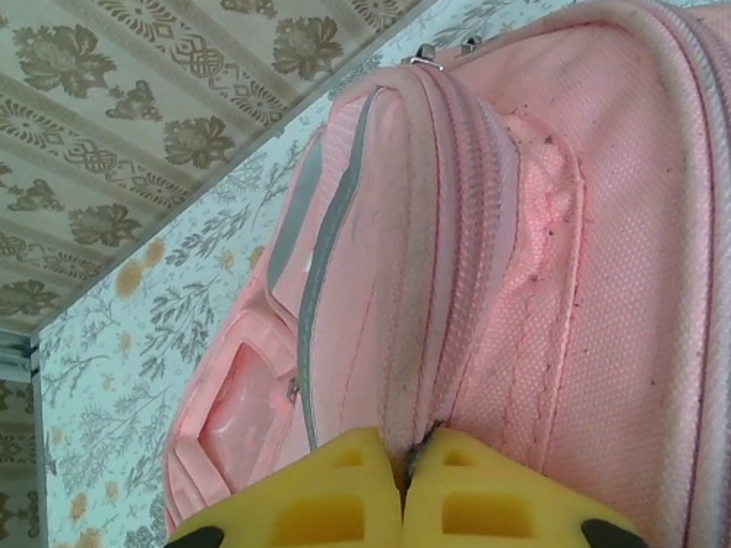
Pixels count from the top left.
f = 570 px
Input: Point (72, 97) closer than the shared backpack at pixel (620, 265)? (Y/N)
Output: N.
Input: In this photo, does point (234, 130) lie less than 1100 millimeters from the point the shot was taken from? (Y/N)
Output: Y.
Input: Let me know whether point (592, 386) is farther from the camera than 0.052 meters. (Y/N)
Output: Y.
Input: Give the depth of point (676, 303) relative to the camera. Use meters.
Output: 0.088 meters.
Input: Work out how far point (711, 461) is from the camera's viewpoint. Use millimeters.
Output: 81 millimeters.
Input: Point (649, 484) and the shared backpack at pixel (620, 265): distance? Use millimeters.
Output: 36 millimeters.
